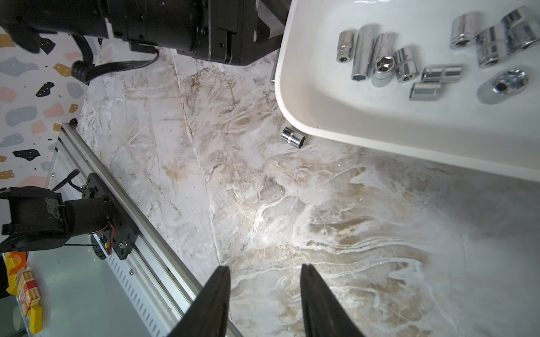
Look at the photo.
* **the chrome socket at (x=404, y=56) relative offset (hand frame):** right: 13.2 centimeters, up: 9.6 centimeters, forward: 14.8 centimeters
